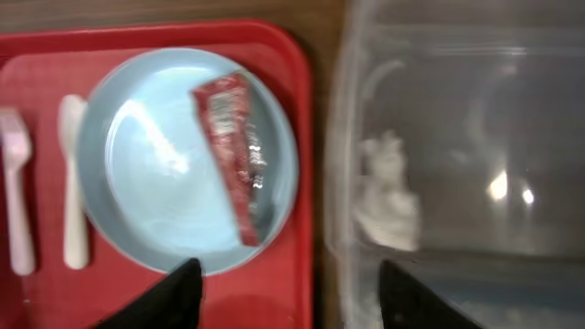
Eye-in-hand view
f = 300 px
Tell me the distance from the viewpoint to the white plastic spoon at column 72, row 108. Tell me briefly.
It's about 250 mm away.
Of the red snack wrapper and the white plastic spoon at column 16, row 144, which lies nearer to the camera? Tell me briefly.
The red snack wrapper is in front.
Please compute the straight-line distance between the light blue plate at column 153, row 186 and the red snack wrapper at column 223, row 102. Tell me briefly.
Around 101 mm, point to point.
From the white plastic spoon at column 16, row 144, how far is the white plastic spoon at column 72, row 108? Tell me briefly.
roughly 69 mm
